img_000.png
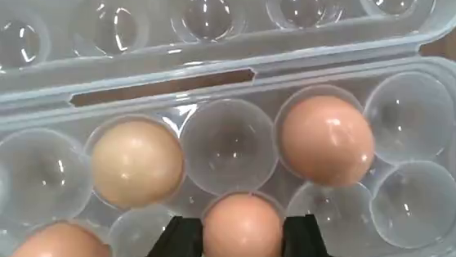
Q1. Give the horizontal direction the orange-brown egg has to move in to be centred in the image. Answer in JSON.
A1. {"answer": "right"}

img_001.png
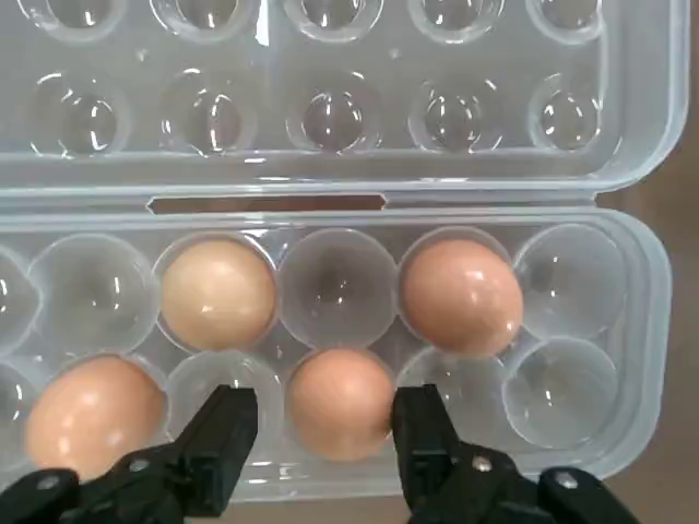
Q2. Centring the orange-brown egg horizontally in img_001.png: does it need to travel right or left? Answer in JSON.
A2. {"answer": "left"}

